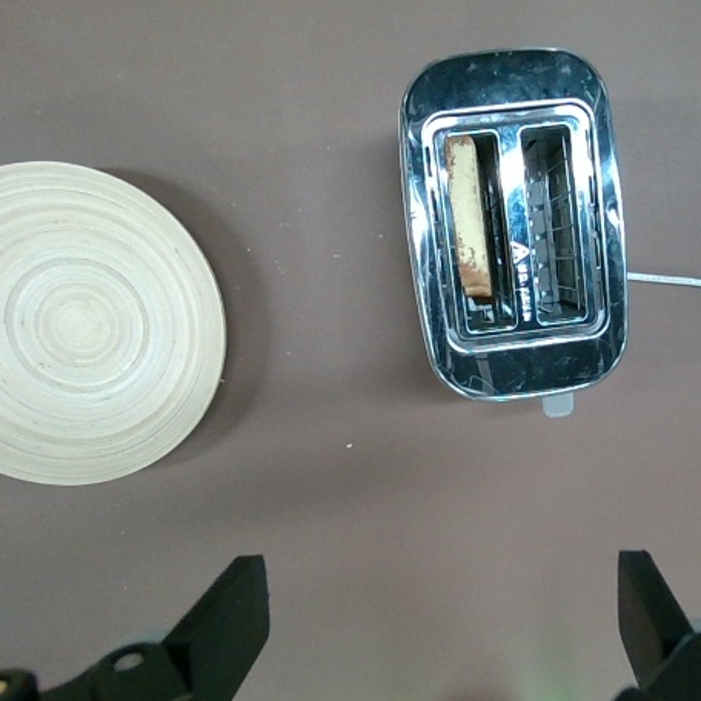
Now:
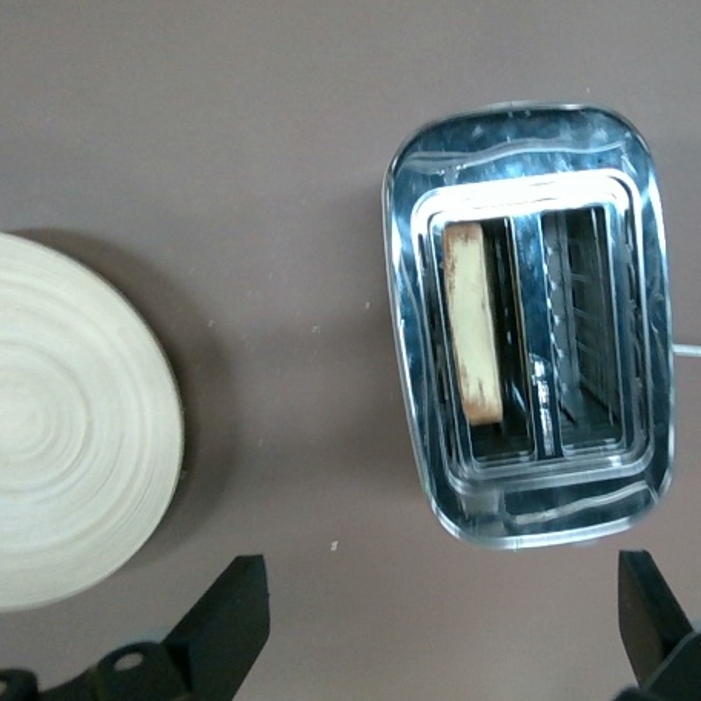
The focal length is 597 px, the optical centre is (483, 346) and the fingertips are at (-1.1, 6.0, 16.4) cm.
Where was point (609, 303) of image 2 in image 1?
[574, 207]
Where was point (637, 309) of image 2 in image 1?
[596, 209]
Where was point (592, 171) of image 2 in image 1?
[560, 99]
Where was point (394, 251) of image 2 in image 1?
[406, 158]
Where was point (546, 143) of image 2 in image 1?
[524, 77]
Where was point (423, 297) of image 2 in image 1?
[429, 193]
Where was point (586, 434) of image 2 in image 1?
[558, 315]
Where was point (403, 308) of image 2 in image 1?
[413, 200]
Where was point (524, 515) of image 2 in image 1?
[508, 377]
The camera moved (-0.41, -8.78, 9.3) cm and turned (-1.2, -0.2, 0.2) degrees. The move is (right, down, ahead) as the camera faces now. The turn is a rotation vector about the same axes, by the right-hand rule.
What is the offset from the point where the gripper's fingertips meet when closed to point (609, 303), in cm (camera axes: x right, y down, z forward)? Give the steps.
Same point in image 1: (574, 207)
Lens distortion: small
With the camera's turn undone = (574, 207) rotated by (1.2, 0.2, -0.2) degrees = (576, 193)
Shift in y = 193 - 303 = -110 px
Pixels from centre = 193 - 346 = -153 px
Depth = (focal length * move down - pixels from centre * move ahead) / shift = (597 * (-8.78) - (-153) * 9.3) / (-110) = (-5241.66 - (-1422.9)) / (-110) = -3818.76 / (-110) = 34.7 cm
Right of the camera = (x - centre x) * depth / focal length = (609 - 483) * 34.7 / 597 = 7.3 cm
Down from the camera = (y - centre y) * depth / focal length = (303 - 346) * 34.7 / 597 = -2.5 cm
From the fingertips = (right, down, depth) - fingertips = (7.3, -2.5, 34.7) - (-1.1, 6.0, 16.4) = (8.4, -8.5, 18.3) cm
If I closed now, would that point be between the fingertips? no
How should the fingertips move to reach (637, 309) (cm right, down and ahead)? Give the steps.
Same point in image 1: (596, 209)
Lens distortion: small
With the camera's turn undone = (596, 209) rotated by (1.2, 0.2, -0.2) degrees = (598, 195)
Shift in y = 195 - 309 = -114 px
Pixels from centre = 195 - 346 = -151 px
Depth = (focal length * move down - pixels from centre * move ahead) / shift = (597 * (-8.78) - (-151) * 9.3) / (-114) = (-5241.66 - (-1404.3)) / (-114) = -3837.36 / (-114) = 33.7 cm
Right of the camera = (x - centre x) * depth / focal length = (637 - 483) * 33.7 / 597 = 8.7 cm
Down from the camera = (y - centre y) * depth / focal length = (309 - 346) * 33.7 / 597 = -2.1 cm
From the fingertips = (right, down, depth) - fingertips = (8.7, -2.1, 33.7) - (-1.1, 6.0, 16.4) = (9.8, -8.1, 17.3) cm
If I closed now, would that point be between the fingertips? no
